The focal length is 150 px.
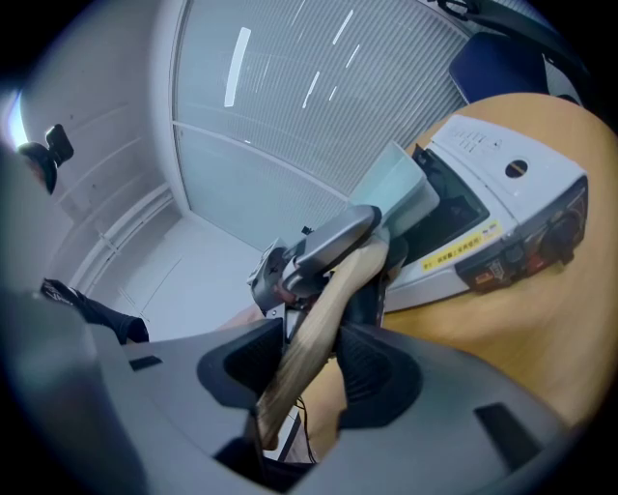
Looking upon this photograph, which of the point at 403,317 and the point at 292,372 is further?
the point at 403,317

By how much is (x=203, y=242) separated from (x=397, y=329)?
1989 mm

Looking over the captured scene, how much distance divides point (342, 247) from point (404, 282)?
103 millimetres

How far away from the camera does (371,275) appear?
0.091 m

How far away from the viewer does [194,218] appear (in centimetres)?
157.1

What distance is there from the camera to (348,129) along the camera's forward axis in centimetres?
57.1

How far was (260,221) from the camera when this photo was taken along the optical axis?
49.32 inches

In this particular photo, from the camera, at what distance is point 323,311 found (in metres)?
0.083

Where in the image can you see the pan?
(400, 189)

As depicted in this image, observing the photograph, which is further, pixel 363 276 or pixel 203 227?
pixel 203 227

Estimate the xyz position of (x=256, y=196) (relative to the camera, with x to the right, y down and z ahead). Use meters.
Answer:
(-0.414, -0.389, 1.058)

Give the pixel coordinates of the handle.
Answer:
(319, 320)

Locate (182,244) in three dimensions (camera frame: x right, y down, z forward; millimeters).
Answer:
(-1618, -37, 1501)

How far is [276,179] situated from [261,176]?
0.394 feet

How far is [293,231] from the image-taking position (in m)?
1.202

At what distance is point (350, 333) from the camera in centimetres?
7.8

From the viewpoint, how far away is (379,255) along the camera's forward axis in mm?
93

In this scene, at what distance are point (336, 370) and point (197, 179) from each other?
65.59 inches

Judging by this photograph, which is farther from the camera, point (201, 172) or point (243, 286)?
point (243, 286)
